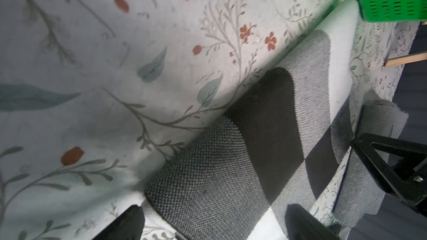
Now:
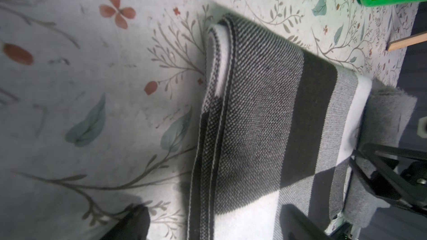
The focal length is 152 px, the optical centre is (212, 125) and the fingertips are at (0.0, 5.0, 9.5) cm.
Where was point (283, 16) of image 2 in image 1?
[299, 15]
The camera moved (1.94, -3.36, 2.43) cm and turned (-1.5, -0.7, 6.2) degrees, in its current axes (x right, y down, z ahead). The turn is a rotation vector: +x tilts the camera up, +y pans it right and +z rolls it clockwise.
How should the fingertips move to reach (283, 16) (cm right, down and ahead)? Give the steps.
Match in image 1: (299, 15)
Lens distortion: small, but non-square pixels can throw off triangulation
Depth by eye ≈ 13.8 cm
Right of the camera ≈ 6.4 cm
Down from the camera ≈ -9.3 cm
From the fingertips = (right, down, depth) − fingertips = (6.4, -9.3, 13.8) − (0.0, 5.0, 9.5) = (6.4, -14.3, 4.3) cm
Between the fingers? no
